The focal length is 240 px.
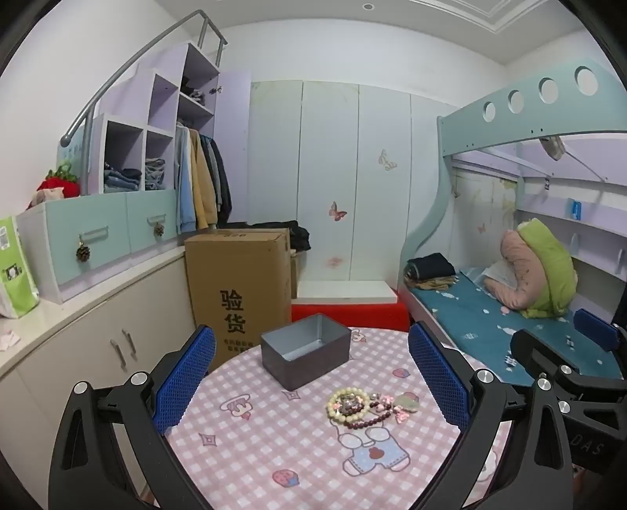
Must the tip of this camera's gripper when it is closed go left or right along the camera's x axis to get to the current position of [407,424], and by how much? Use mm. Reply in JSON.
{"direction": "right", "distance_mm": 145}

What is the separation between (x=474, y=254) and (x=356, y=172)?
3.932ft

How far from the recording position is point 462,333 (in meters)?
0.957

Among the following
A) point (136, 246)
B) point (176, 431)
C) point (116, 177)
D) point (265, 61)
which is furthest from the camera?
point (265, 61)

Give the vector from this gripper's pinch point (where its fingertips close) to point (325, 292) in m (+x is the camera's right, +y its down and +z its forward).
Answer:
(0.100, 0.165, 1.424)

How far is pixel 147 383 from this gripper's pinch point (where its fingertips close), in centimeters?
8.9

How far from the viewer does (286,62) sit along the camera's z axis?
1341mm

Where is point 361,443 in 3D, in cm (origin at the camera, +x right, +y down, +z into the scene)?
(7.0, 24.7, 25.5)

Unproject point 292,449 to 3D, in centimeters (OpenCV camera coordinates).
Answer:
(-2.2, 24.8, 24.9)

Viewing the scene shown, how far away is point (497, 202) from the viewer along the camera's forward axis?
156.1cm

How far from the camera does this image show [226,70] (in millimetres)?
1342

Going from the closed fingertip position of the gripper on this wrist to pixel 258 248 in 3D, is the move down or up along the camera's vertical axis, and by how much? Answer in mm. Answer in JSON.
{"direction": "up", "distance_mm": 85}

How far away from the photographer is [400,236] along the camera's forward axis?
168.1 cm

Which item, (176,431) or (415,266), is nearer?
(176,431)

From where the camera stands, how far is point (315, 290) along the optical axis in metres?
1.589

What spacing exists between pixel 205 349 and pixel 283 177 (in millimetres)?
1614

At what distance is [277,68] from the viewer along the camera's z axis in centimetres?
135.7

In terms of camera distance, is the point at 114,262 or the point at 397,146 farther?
the point at 397,146

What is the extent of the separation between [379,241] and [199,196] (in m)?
1.230

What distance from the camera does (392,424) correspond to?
0.282 metres

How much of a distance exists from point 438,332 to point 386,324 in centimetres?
41.3

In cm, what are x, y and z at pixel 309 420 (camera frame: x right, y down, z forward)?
(0.0, 23.3, 30.1)

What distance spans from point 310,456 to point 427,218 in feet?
5.658

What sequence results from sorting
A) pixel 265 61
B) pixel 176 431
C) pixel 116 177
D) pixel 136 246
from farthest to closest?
pixel 265 61
pixel 136 246
pixel 116 177
pixel 176 431

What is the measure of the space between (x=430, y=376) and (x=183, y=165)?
1277 millimetres

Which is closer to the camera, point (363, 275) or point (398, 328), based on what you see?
point (398, 328)

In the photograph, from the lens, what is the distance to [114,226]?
0.652 metres
